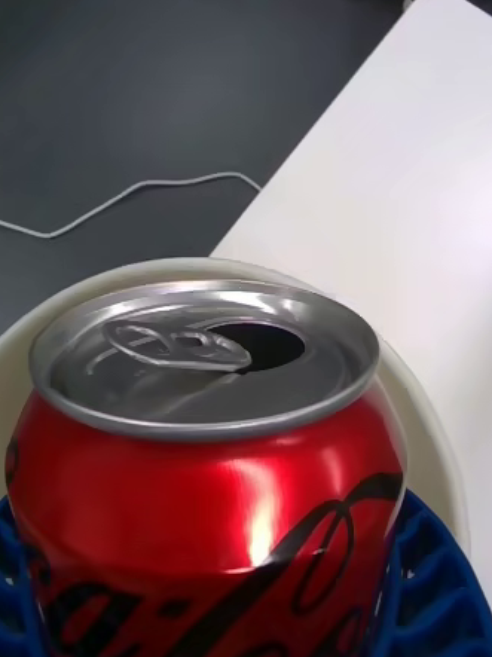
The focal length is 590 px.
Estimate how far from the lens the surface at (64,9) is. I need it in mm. 1436
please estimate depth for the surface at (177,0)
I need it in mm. 1472
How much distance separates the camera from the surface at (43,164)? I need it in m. 1.337
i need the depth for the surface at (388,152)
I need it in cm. 55.3
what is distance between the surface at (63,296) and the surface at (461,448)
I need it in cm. 37.6
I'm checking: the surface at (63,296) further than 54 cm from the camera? No
